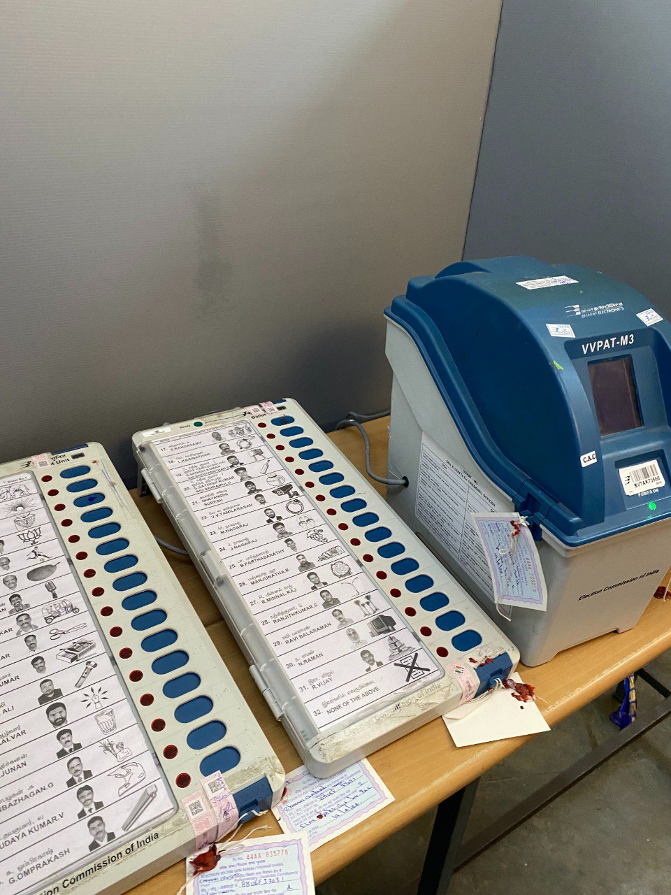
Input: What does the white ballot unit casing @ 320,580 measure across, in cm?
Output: It's about 21.3cm across.
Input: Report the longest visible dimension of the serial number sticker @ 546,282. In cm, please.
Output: About 6.0cm.
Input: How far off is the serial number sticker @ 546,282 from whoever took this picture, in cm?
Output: It's 88.6cm away.
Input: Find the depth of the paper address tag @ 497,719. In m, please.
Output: That's 0.850m.
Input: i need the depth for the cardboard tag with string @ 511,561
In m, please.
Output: I'd estimate 0.874m.
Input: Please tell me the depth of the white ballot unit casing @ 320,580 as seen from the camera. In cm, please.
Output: Close to 90.7cm.
